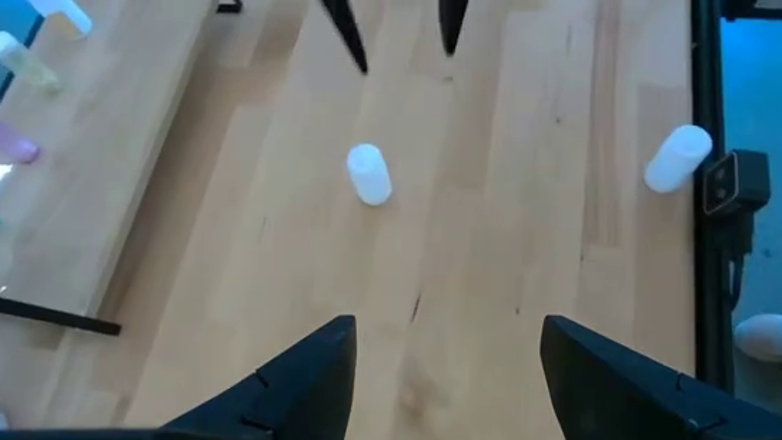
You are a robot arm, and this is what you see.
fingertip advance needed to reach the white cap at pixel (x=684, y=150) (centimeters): 28.6
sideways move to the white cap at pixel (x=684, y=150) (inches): right by 8.5
